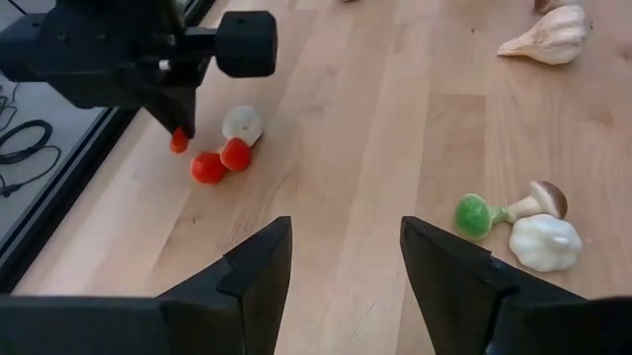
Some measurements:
If you want to line up with the brown-capped mushroom at (545,201), is it a left or a right move? Right
What planar nudge makes the fingers point straight at the white garlic bulb at (551,43) in m? Roughly is fine. Right: 0.19 metres, then up: 0.07 metres
0.2 metres forward along the gripper axis — would that still leave it short of the brown-capped mushroom at (545,201)? (yes/no) No
For alignment with the green-capped mushroom at (477,215), would you move the gripper left or right? Right
